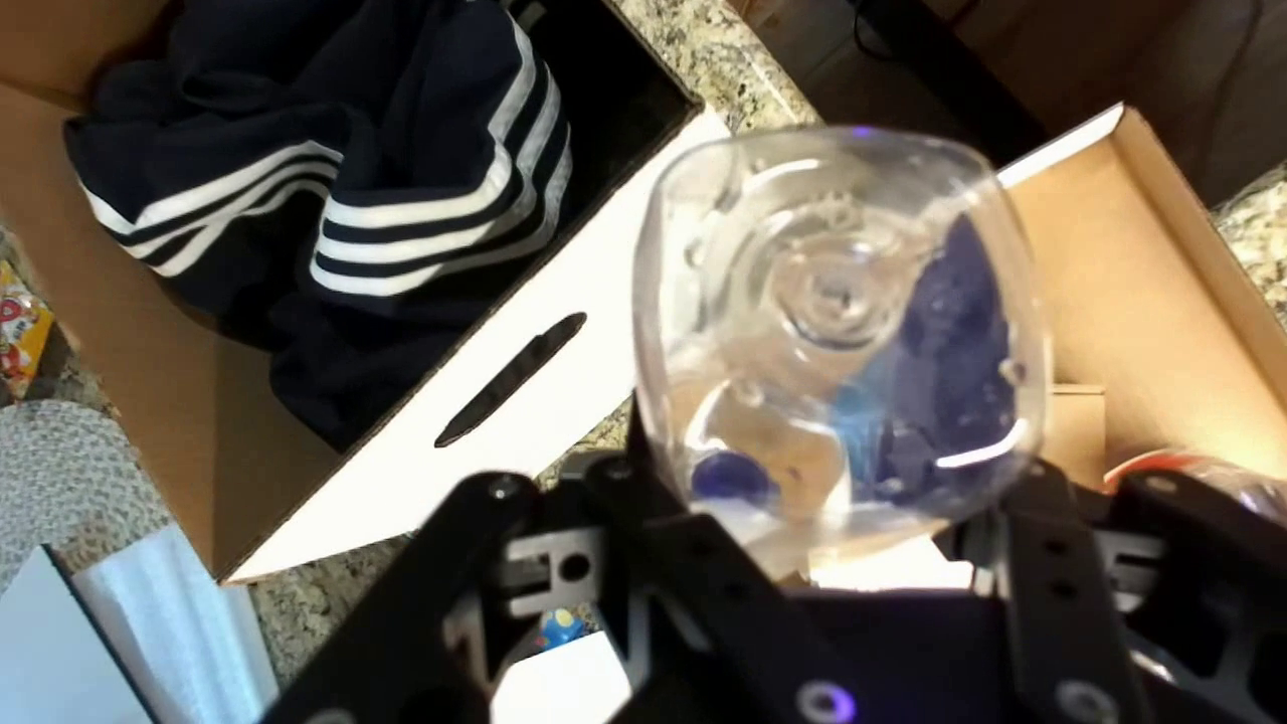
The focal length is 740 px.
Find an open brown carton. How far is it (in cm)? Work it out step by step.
Position in the image: (1156, 292)
Opposite edges: (1045, 145), (1233, 463)
Size in the image = √((1233 − 1045)² + (463 − 145)²) = 369 px
Physical size ≈ 21.1 cm
Distance from the camera = focal length × physical size ÷ size in the image = 740 × 21.1 ÷ 369 = 42.3 cm
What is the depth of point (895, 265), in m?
0.125
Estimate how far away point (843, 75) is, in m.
1.349
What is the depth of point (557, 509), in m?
0.121
